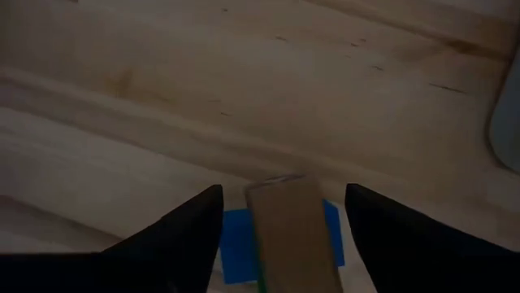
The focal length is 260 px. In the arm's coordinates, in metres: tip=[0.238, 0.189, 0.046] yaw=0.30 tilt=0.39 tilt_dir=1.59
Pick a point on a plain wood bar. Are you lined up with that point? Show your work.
Plain wood bar: pixel (288, 228)
Going straight down, the gripper lands at: (286, 195)
Gap right in the image ≈ -0.003 m
Gap up in the image ≈ -0.007 m
Image right, in the arm's axes = (cos(yaw), sin(yaw)) = (cos(0.30), sin(0.30)) = (0.955, 0.296)
Image up, in the arm's axes = (-sin(yaw), cos(yaw)) = (-0.296, 0.955)
Move = gap right × image right + gap up × image up = -0.003 × (0.955, 0.296) + (-0.007) × (-0.296, 0.955) = (-0.001, -0.008) m
New position = tip + move = (0.238, 0.189) + (-0.001, -0.008) = (0.237, 0.181) m
Length of the move = √((-0.001)² + (-0.008)²) = 0.008 m
Lined up (within 0.02 m)? 0.008 < 0.02, so yes
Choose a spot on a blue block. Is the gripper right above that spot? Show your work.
Blue block: pixel (231, 245)
Going straight down, the gripper lands at: (286, 195)
Gap right in the image ≈ -0.023 m
Gap up in the image ≈ -0.027 m
Image right, in the arm's axes = (cos(yaw), sin(yaw)) = (cos(0.30), sin(0.30)) = (0.955, 0.296)
Image up, in the arm's axes = (-sin(yaw), cos(yaw)) = (-0.296, 0.955)
Move = gap right × image right + gap up × image up = -0.023 × (0.955, 0.296) + (-0.027) × (-0.296, 0.955) = (-0.014, -0.033) m
New position = tip + move = (0.238, 0.189) + (-0.014, -0.033) = (0.224, 0.156) m
Length of the move = √((-0.014)² + (-0.033)²) = 0.036 m
Lined up (within 0.02 m)? 0.036 ≥ 0.02, so no
